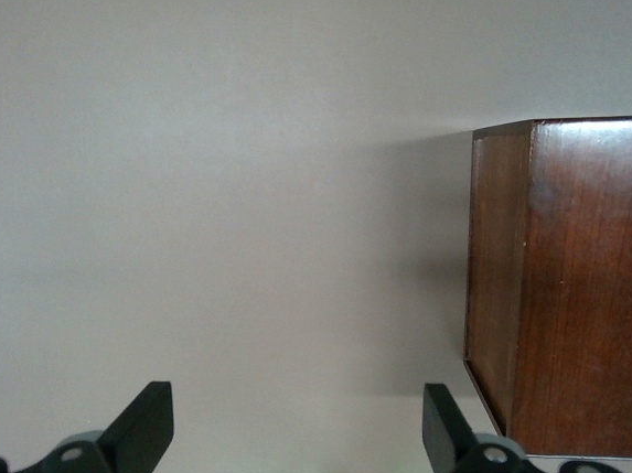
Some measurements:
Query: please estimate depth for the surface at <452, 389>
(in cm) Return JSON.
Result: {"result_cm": 65.4}
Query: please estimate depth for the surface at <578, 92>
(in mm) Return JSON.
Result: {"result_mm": 556}
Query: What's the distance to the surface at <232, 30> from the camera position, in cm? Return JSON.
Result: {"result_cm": 58.9}
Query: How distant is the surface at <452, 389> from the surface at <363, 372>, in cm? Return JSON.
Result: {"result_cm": 14.1}
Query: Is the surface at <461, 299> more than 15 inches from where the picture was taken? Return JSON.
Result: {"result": true}
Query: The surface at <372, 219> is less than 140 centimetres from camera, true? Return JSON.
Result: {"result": true}
